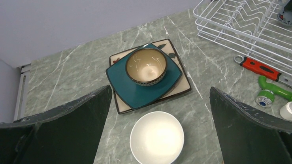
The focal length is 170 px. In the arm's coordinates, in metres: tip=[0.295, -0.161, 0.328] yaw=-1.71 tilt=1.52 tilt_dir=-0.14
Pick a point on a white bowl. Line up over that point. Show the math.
White bowl: pixel (157, 137)
Where the gripper would land: (174, 152)
Error right in the image: about -0.042 m
Error up in the image: about 0.035 m
Image right, in the arm's axes = (cos(yaw), sin(yaw)) = (cos(-1.71), sin(-1.71)) = (-0.139, -0.990)
Image up, in the arm's axes = (-sin(yaw), cos(yaw)) = (0.990, -0.139)
Move = error right * image right + error up * image up = -0.042 * (-0.139, -0.990) + 0.035 * (0.990, -0.139) = (0.040, 0.037) m
Goal = tip + move = (0.295, -0.161) + (0.040, 0.037) = (0.335, -0.124) m
Distance to move = sqrt(0.040^2 + 0.037^2) = 0.054 m
Lined up before the move (within 0.02 m)? 0.054 >= 0.02, so no
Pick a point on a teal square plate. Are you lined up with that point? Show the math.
Teal square plate: pixel (122, 81)
Where the gripper would land: (174, 152)
Error right in the image: about -0.145 m
Error up in the image: about 0.187 m
Image right, in the arm's axes = (cos(yaw), sin(yaw)) = (cos(-1.71), sin(-1.71)) = (-0.139, -0.990)
Image up, in the arm's axes = (-sin(yaw), cos(yaw)) = (0.990, -0.139)
Move = error right * image right + error up * image up = -0.145 * (-0.139, -0.990) + 0.187 * (0.990, -0.139) = (0.205, 0.118) m
Goal = tip + move = (0.295, -0.161) + (0.205, 0.118) = (0.500, -0.043) m
Distance to move = sqrt(0.205^2 + 0.118^2) = 0.237 m
Lined up (within 0.02 m)? 0.237 >= 0.02, so no
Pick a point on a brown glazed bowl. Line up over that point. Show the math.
Brown glazed bowl: pixel (146, 66)
Where the gripper would land: (174, 152)
Error right in the image: about -0.077 m
Error up in the image: about 0.225 m
Image right, in the arm's axes = (cos(yaw), sin(yaw)) = (cos(-1.71), sin(-1.71)) = (-0.139, -0.990)
Image up, in the arm's axes = (-sin(yaw), cos(yaw)) = (0.990, -0.139)
Move = error right * image right + error up * image up = -0.077 * (-0.139, -0.990) + 0.225 * (0.990, -0.139) = (0.233, 0.045) m
Goal = tip + move = (0.295, -0.161) + (0.233, 0.045) = (0.528, -0.116) m
Distance to move = sqrt(0.233^2 + 0.045^2) = 0.237 m
Lined up before the move (within 0.02 m)? 0.237 >= 0.02, so no
